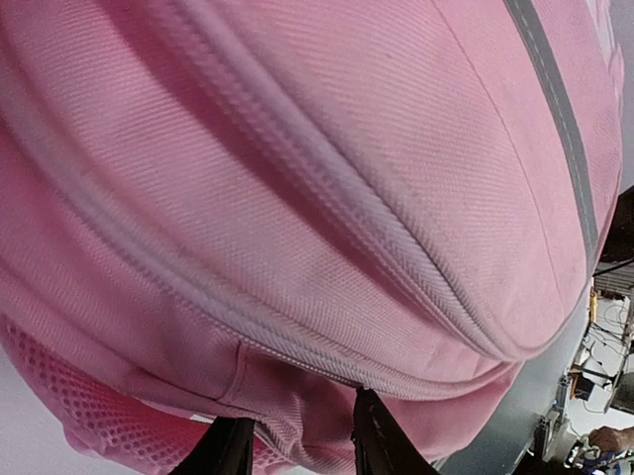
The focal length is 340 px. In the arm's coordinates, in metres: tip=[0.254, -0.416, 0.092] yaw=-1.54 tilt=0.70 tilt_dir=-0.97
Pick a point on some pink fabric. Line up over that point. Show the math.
Pink fabric: at (297, 297)
Spot straight below the gripper: (309, 401)
Offset right in the picture ≈ -0.006 m
Offset up in the picture ≈ 0.036 m
Picture right, in the arm's axes = (cos(yaw), sin(yaw)) = (cos(-1.54), sin(-1.54)) = (0.031, -1.000)
Picture up, in the arm's axes = (-sin(yaw), cos(yaw)) = (1.000, 0.031)
Move = offset right · picture right + offset up · picture up = -0.006 · (0.031, -1.000) + 0.036 · (1.000, 0.031) = (0.036, 0.007) m
New position = tip + move = (0.254, -0.416) + (0.036, 0.007) = (0.290, -0.409) m
Length of the move = √(0.036² + 0.007²) = 0.037 m
Already lined up (within 0.02 m)? 0.037 ≥ 0.02, so no
